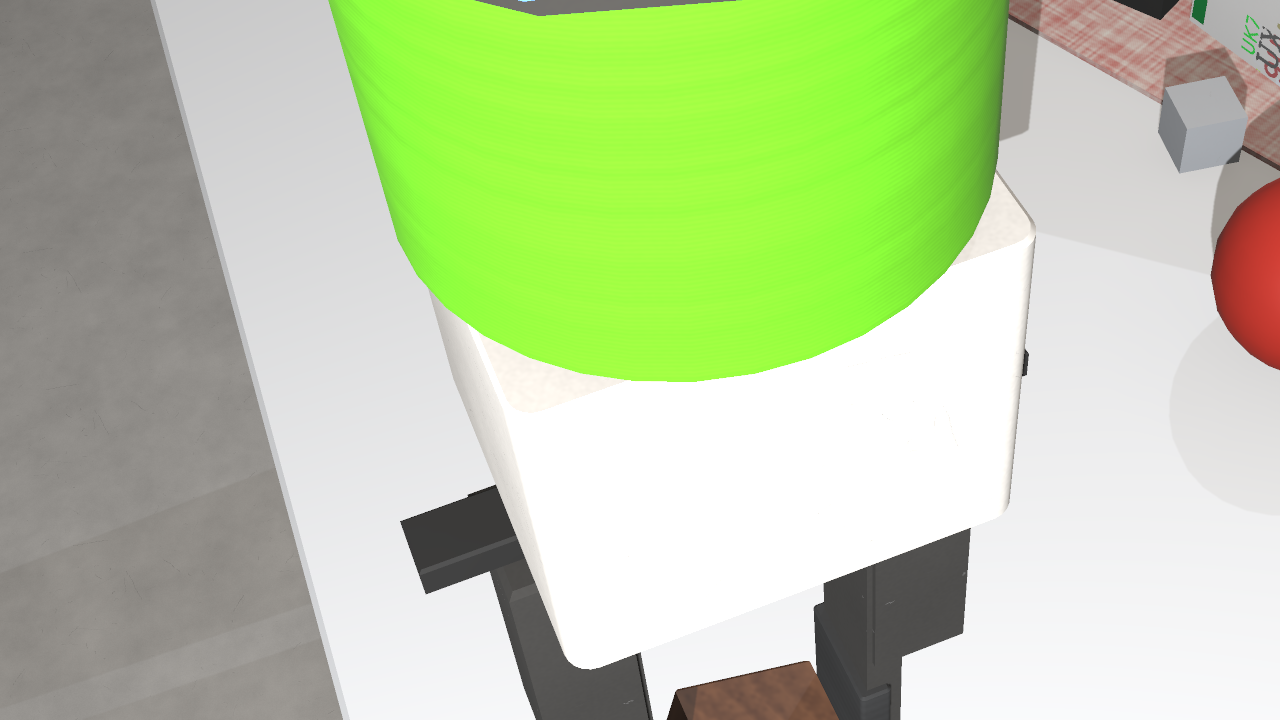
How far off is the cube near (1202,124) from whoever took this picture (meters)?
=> ~0.605 m
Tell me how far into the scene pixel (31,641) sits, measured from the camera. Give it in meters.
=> ~1.411 m
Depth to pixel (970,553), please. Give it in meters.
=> ~0.538 m
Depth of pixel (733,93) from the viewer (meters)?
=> ~0.171 m
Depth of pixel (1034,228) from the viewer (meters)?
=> ~0.217 m
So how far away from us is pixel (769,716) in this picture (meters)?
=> ~0.348 m
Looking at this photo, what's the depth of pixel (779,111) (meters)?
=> ~0.174 m
